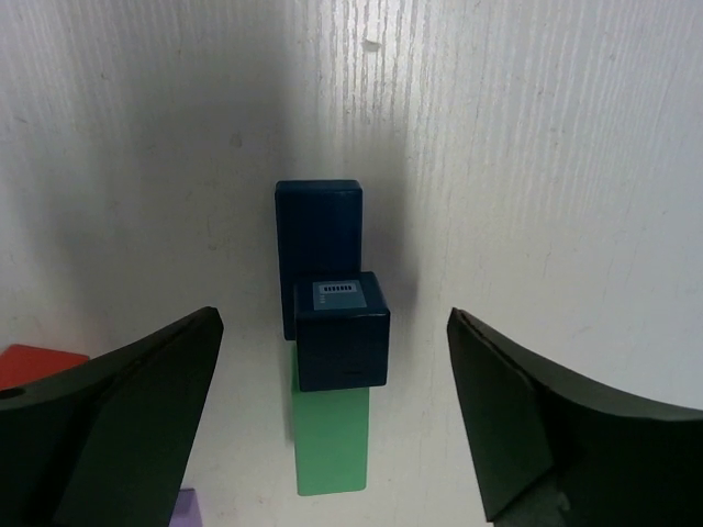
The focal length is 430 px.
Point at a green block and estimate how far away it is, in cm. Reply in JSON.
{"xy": [331, 419], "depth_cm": 16.6}
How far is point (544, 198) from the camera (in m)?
0.170
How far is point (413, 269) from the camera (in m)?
0.176
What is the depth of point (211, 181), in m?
0.152
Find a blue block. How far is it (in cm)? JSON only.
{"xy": [319, 213], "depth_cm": 14.8}
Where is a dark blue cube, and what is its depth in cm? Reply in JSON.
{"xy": [343, 315], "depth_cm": 13.1}
